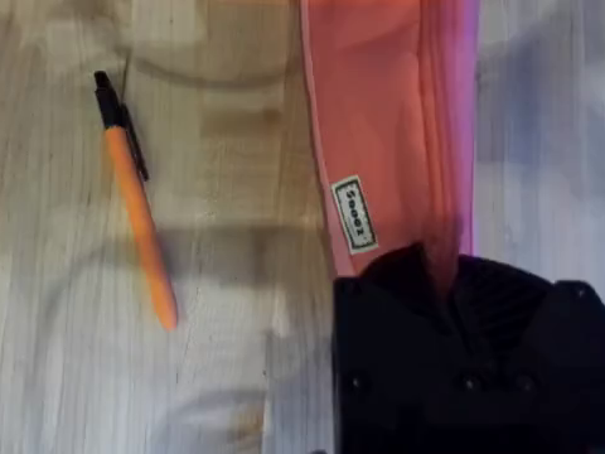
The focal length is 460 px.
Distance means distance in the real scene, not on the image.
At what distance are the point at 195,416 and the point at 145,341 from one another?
48 millimetres

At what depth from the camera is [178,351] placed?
25.0cm

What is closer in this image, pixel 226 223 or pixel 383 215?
pixel 383 215

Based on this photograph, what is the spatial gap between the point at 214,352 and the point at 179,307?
3.1 centimetres

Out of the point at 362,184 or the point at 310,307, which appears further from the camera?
the point at 310,307

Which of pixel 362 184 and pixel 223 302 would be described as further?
pixel 223 302

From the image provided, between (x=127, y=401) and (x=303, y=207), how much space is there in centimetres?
13.9

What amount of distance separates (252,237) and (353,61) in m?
0.110

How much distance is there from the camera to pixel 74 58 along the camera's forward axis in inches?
10.53

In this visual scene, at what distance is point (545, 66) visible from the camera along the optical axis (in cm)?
28.7

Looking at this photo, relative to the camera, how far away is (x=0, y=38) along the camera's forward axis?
0.266 m

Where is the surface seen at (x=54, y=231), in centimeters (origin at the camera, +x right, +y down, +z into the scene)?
(-13.3, 0.2, 25.4)

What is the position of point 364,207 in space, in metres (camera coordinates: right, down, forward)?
(0.030, -0.009, 0.221)

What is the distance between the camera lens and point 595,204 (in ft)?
0.907

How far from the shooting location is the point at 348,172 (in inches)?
8.70

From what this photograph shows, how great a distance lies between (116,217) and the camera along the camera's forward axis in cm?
25.7

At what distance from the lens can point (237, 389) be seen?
24.9 cm

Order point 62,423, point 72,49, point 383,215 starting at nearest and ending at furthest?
point 383,215 → point 62,423 → point 72,49

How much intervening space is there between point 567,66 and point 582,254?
0.396 ft

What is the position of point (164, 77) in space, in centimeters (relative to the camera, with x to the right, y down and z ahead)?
(-7.9, -8.6, 26.9)

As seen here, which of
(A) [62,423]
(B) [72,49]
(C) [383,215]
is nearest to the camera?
(C) [383,215]

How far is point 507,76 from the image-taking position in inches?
11.19

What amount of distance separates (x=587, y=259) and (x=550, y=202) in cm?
4.1
